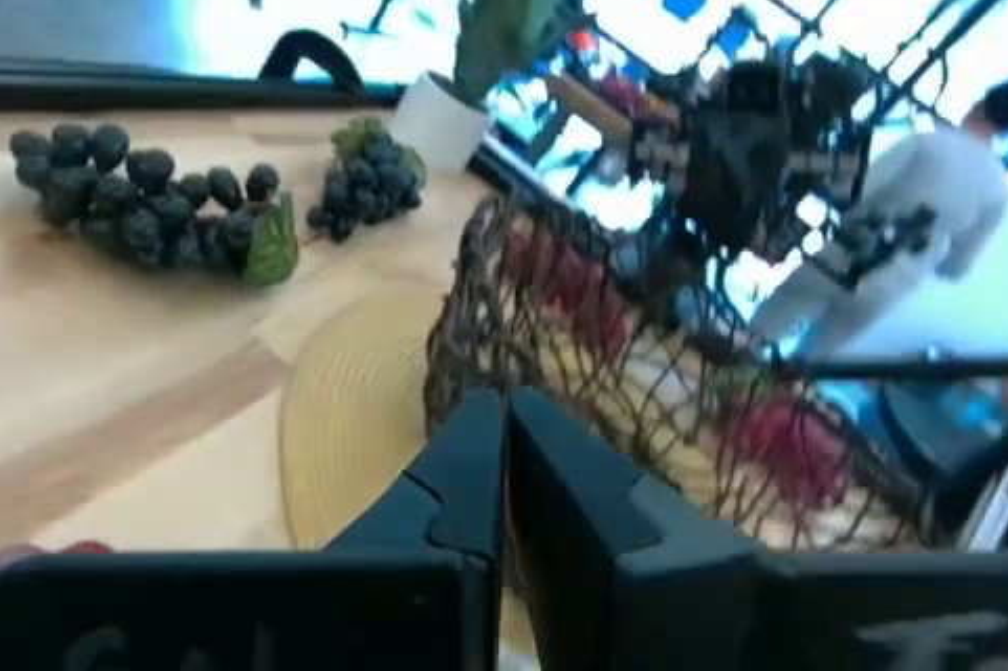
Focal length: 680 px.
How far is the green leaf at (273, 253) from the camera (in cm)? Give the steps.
Physical size ~ 5.3 cm
Edges: (266, 286), (288, 193)
Size in the image = sqrt((288 - 266)**2 + (286 - 193)**2) = 96 px
Depth = focal length * physical size / size in the image = 680 * 5.3 / 96 = 37.5 cm
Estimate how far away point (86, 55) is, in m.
2.363
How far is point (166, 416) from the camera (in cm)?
28.6
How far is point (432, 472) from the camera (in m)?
0.074
